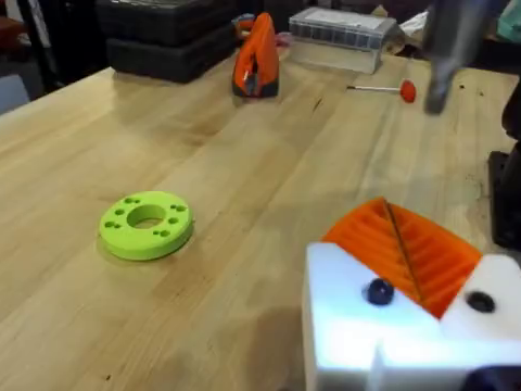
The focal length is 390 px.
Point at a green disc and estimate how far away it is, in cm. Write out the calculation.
Position in the image: (136, 242)
Opposite edges: (100, 235), (191, 216)
Span in the image = √((191 - 100)² + (235 - 216)²) = 93 px
Actual span ≈ 8.7 cm
Depth = focal length · actual span / span in the image = 390 · 8.7 / 93 = 36.5 cm
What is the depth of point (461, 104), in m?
0.717
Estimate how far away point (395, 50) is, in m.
0.978
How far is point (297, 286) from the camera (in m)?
0.364
